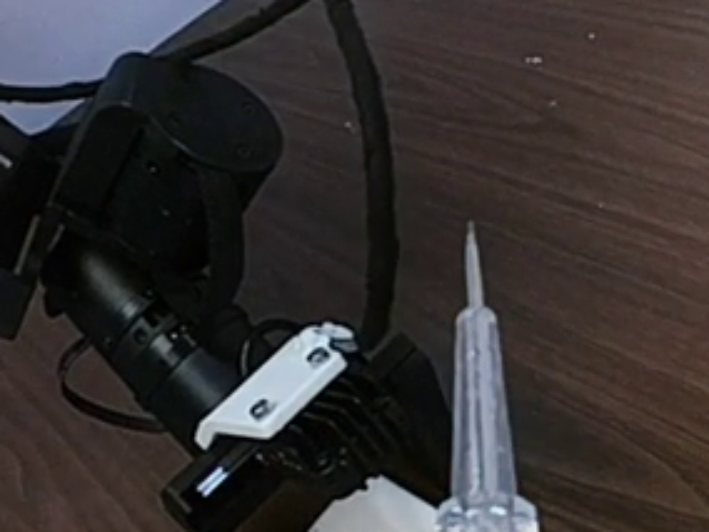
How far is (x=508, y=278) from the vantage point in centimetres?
44.9

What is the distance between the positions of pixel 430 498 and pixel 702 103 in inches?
12.10

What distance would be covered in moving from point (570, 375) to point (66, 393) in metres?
0.283

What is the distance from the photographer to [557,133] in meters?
0.520

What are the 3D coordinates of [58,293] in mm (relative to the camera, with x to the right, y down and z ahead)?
(-120, 13, 332)

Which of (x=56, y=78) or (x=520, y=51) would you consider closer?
(x=520, y=51)

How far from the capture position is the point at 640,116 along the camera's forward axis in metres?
0.510

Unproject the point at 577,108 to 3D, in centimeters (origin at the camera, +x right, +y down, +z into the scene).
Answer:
(14.6, -10.2, 53.3)

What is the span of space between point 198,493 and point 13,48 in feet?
1.835

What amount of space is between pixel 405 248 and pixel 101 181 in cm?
22.8

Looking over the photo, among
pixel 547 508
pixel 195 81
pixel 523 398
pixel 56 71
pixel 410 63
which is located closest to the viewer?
pixel 195 81

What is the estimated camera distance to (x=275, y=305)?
1.594 feet

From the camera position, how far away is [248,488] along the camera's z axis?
30.1 centimetres

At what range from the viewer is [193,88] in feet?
1.007

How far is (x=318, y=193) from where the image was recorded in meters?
0.545

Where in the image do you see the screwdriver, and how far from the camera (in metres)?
(478, 403), 0.114 metres

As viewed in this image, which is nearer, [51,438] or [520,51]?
[51,438]

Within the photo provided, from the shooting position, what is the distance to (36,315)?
0.540 meters
